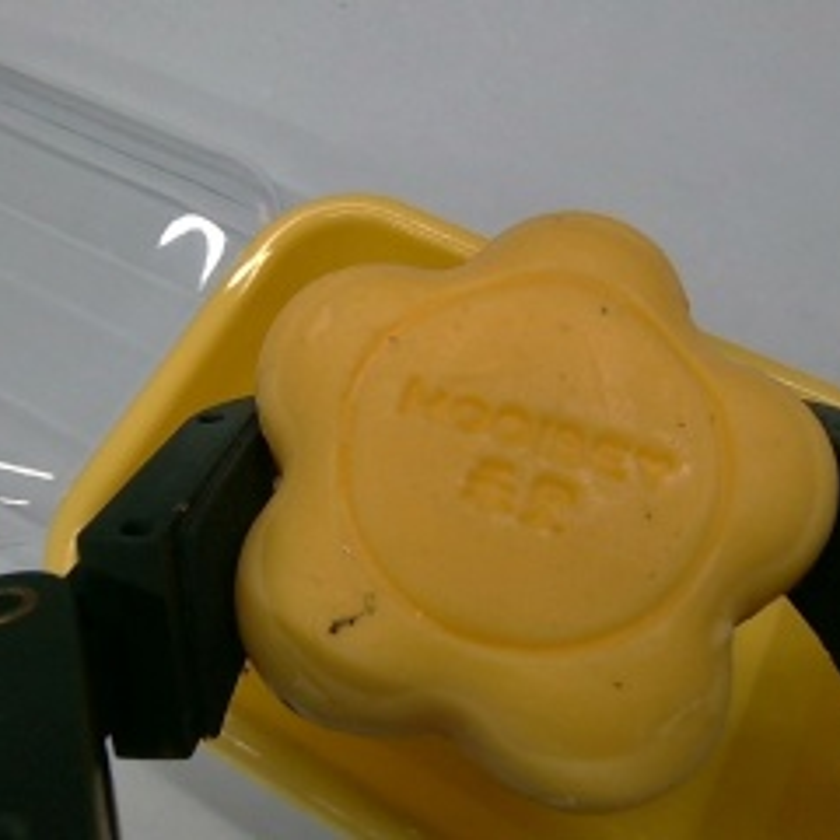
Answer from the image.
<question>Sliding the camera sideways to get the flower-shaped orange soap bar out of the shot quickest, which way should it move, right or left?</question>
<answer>Left.</answer>
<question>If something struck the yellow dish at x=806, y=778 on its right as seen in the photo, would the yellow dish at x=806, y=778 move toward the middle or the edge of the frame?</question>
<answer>The middle.</answer>
